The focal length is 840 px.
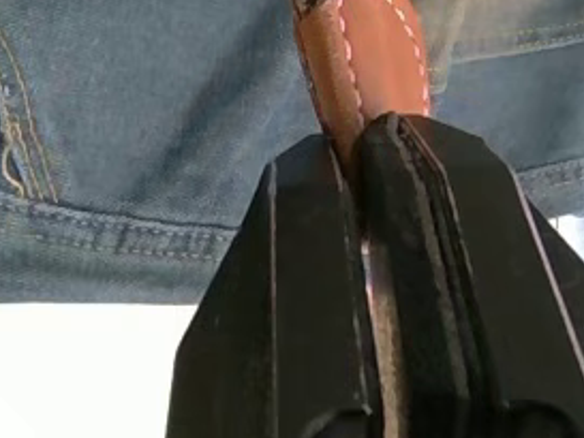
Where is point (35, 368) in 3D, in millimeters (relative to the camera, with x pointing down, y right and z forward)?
(44, -76, 258)

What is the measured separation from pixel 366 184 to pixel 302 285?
1.9 cm

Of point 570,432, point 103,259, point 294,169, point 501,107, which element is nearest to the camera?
point 570,432

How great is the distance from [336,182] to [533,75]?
0.37m

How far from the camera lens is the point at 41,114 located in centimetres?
23.3

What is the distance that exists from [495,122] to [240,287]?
14.12 inches

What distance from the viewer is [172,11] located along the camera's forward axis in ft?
0.85

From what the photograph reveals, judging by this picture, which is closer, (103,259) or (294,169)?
(294,169)

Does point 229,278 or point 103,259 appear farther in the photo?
point 103,259

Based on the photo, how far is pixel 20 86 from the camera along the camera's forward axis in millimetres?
226

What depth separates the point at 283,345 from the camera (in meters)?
0.06

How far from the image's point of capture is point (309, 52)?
0.312 ft

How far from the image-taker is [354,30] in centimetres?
9.5

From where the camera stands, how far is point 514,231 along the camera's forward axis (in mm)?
70

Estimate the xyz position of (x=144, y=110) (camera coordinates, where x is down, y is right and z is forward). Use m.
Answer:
(-0.034, -0.046, 0.259)

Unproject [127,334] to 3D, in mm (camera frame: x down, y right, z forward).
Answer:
(36, -53, 278)

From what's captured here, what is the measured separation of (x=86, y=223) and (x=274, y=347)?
0.20 metres

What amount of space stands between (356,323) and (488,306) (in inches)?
0.40

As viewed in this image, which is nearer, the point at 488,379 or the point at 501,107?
the point at 488,379

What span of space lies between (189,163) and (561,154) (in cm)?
24.3

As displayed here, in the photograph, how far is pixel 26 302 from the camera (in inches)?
9.61

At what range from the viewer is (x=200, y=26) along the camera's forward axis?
269 millimetres

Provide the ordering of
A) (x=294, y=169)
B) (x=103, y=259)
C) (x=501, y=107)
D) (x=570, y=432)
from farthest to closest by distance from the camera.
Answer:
(x=501, y=107) → (x=103, y=259) → (x=294, y=169) → (x=570, y=432)
